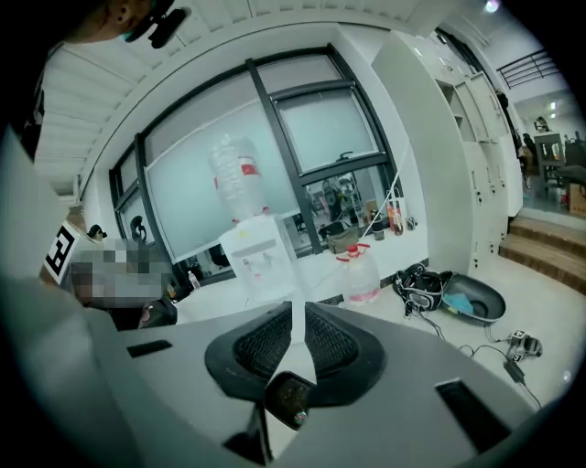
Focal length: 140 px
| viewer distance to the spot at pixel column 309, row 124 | 104.3 centimetres |
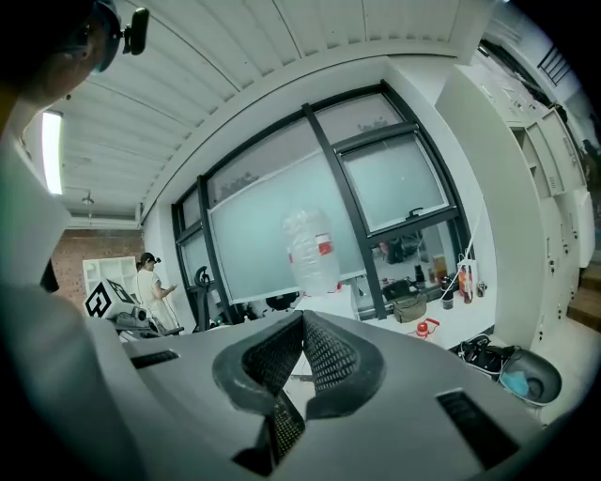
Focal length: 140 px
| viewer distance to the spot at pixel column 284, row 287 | 138.4 centimetres |
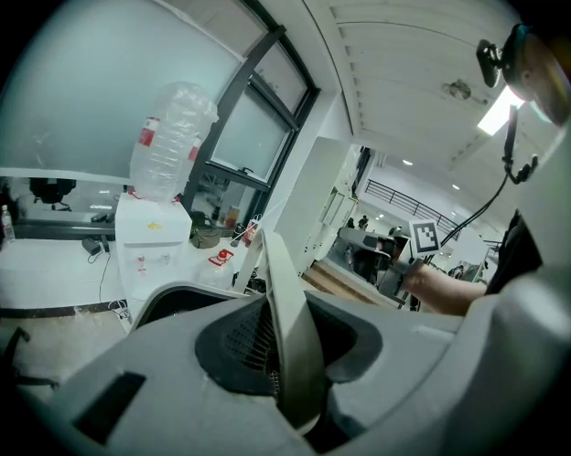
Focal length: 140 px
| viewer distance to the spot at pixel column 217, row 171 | 103.9 centimetres |
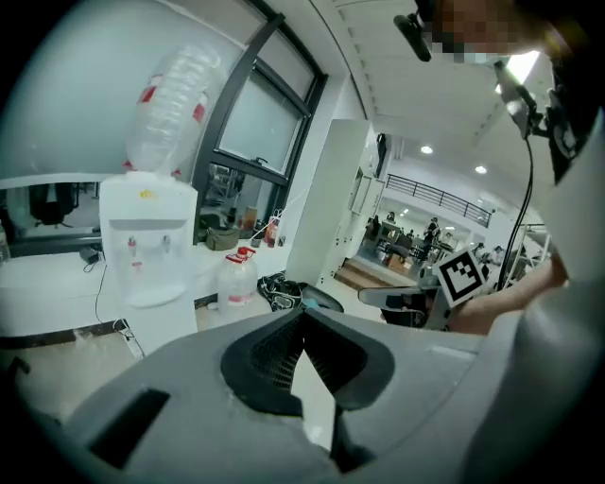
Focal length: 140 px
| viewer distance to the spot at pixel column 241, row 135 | 93.5 centimetres |
